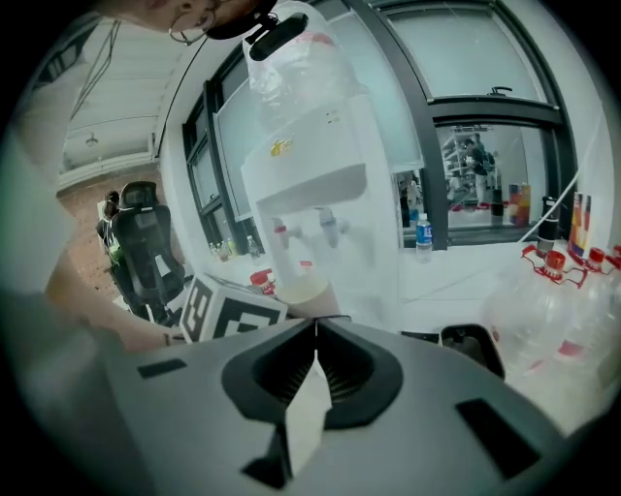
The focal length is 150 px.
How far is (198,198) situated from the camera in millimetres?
1729

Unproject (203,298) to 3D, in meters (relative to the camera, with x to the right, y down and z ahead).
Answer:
(-0.093, 0.042, 0.104)

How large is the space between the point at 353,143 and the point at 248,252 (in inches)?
60.47

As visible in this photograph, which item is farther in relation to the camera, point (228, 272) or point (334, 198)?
point (228, 272)

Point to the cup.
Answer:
(309, 292)

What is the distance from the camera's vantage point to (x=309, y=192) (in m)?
0.242

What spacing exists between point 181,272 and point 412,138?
179.4 centimetres

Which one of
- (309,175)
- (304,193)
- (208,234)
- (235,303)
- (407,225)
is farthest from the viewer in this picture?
(208,234)

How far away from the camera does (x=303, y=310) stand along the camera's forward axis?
0.183 metres

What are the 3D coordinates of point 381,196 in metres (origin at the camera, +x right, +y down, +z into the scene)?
(0.092, -0.070, 0.178)

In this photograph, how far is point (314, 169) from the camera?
0.667 ft

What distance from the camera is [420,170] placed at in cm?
57.9

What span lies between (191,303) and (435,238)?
33.19 inches

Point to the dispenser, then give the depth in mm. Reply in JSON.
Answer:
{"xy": [311, 195], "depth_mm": 246}

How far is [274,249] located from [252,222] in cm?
125.6

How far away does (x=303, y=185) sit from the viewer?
0.229m

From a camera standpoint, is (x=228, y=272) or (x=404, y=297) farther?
(x=228, y=272)

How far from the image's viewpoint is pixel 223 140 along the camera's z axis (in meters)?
1.133

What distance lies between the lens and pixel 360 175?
0.185 meters
